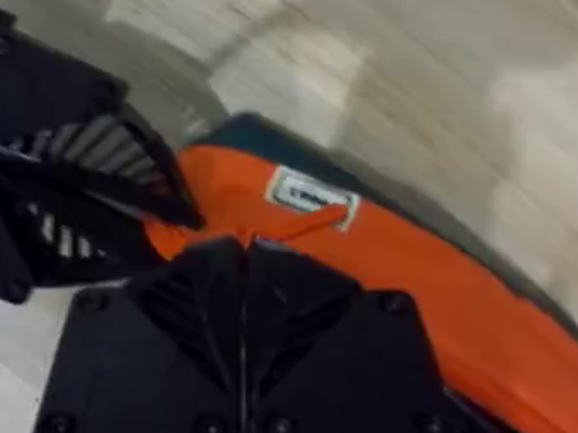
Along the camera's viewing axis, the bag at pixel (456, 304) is 0.257 m out.
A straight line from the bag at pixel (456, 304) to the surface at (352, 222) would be 0.053 m long.
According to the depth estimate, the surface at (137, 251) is 0.230 m from the camera.
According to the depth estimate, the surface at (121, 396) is 0.115 m from the camera.
